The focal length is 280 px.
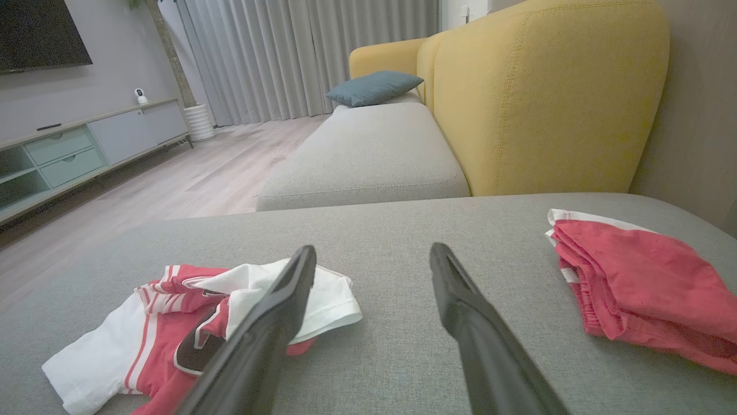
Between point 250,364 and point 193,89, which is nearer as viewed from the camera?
point 250,364

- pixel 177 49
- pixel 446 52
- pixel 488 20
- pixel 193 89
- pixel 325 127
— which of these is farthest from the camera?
pixel 193 89

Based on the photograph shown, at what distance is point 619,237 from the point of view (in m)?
0.285

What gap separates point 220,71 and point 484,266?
432.0cm

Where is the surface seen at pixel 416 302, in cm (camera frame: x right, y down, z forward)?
(5.0, 7.5, 30.0)

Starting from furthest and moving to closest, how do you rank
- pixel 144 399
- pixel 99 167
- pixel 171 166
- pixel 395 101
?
pixel 171 166
pixel 99 167
pixel 395 101
pixel 144 399

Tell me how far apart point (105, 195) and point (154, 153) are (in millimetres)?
1137

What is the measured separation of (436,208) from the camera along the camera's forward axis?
0.478 meters

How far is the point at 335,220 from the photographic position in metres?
0.481

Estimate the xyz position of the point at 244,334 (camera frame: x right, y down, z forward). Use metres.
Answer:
(-0.031, 0.026, 0.070)

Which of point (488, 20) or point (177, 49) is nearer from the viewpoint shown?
point (488, 20)

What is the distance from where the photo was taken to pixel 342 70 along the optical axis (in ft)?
11.289

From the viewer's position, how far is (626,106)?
495mm

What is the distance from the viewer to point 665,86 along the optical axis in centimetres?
49.0

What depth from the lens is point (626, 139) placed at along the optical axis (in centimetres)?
52.5

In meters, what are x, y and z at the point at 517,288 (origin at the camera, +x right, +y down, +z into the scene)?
(0.158, 0.061, 0.301)

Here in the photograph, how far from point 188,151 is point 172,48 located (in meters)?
1.130

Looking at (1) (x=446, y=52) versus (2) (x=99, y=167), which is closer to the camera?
(1) (x=446, y=52)

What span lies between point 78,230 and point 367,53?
2537mm

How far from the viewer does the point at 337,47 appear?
130.59 inches

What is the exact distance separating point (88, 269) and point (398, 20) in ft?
12.108

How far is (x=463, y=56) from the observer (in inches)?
31.25

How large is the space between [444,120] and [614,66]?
25.77 inches
